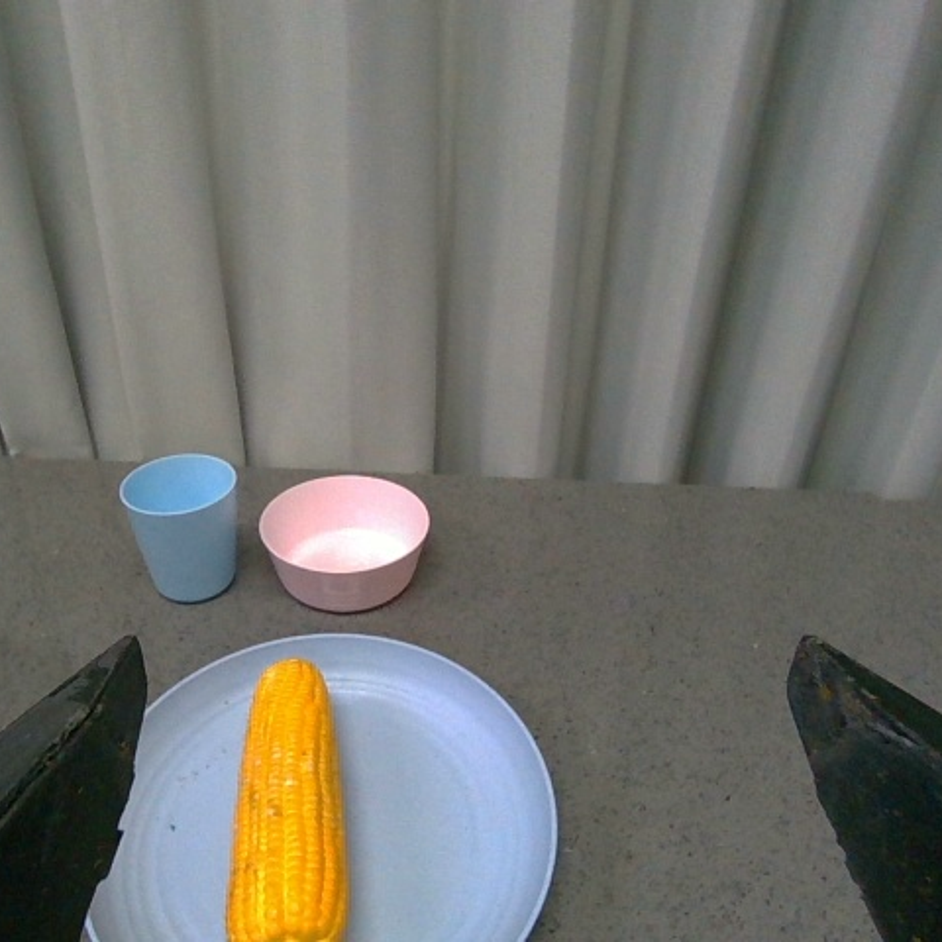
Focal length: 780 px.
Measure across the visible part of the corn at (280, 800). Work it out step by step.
Actual size ≈ 4.6 cm
Endpoints: (238, 800), (340, 800)
Size in pixels = 340 - 238 = 102 px
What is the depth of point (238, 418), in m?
0.697
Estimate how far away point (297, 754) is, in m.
0.369
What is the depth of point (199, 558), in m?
0.521
